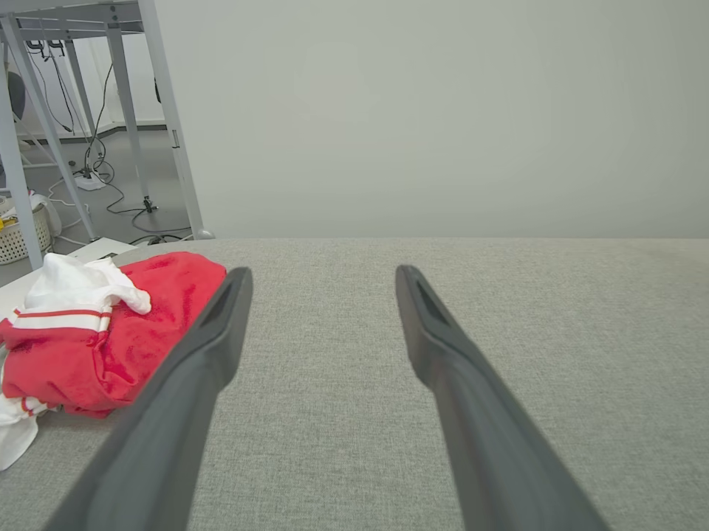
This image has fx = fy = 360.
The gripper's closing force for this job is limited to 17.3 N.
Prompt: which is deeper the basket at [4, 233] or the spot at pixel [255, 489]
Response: the basket at [4, 233]

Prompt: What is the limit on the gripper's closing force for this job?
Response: The closing force is limited to 17.3 N.

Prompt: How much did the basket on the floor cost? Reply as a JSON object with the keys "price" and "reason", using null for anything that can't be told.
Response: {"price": null, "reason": "The photo doesn't show what the basket cost."}

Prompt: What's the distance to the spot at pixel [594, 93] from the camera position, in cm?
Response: roughly 53.3 centimeters

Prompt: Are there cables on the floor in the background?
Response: Yes, there are cables on the floor in the background.

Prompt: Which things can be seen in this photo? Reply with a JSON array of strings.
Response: ["gripper fingers", "crumpled fabric", "gray fabric-like surface", "plain pale wall or partition", "metal frame legs", "cables", "basket"]

